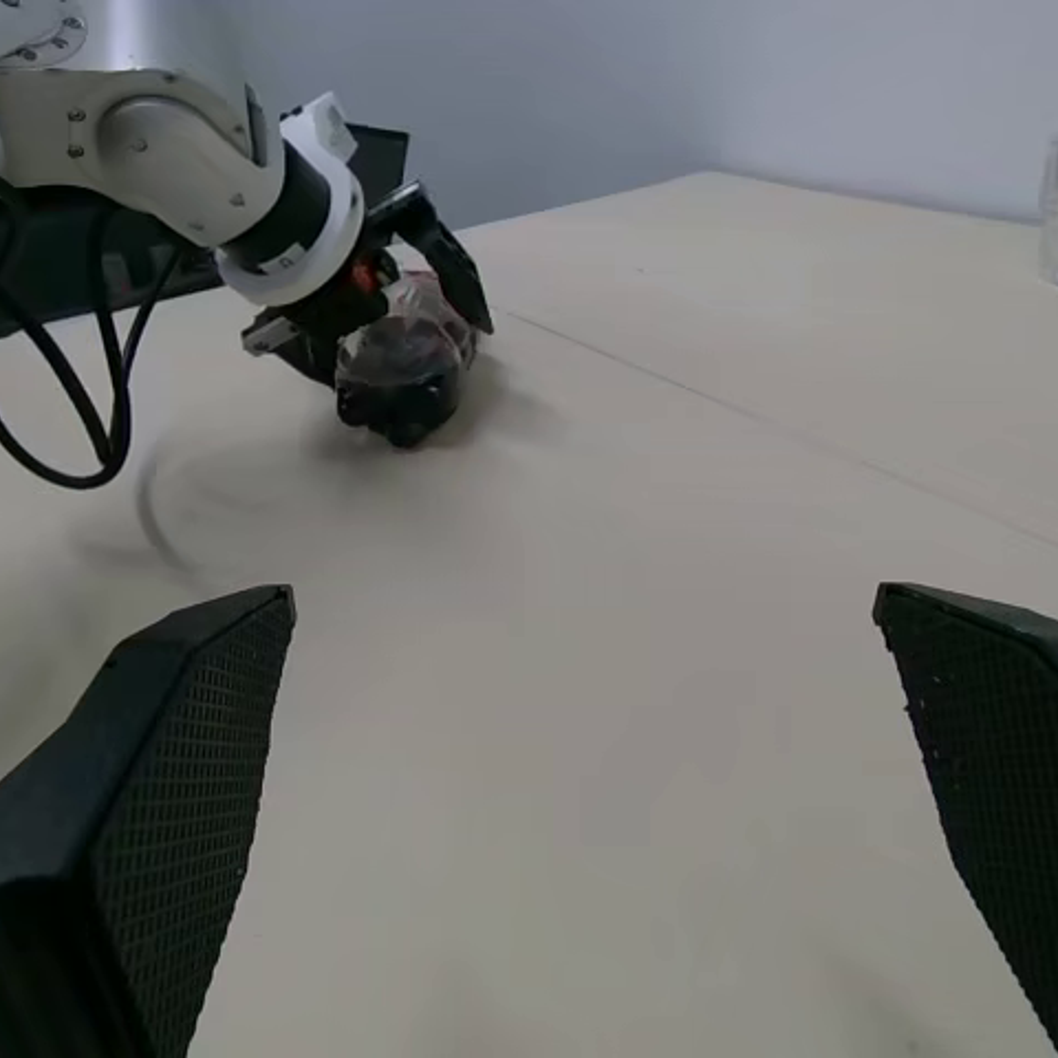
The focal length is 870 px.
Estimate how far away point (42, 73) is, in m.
0.260
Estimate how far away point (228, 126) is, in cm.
29.3
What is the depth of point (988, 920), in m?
0.081
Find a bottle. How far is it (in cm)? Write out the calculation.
Pixel: (400, 371)
Edges: (352, 427), (455, 312)
Apparent size = sqrt((455 - 352)^2 + (427 - 312)^2) = 154 px
Actual size ≈ 7.6 cm
Distance = focal length * actual size / apparent size = 870 * 7.6 / 154 = 42.9 cm
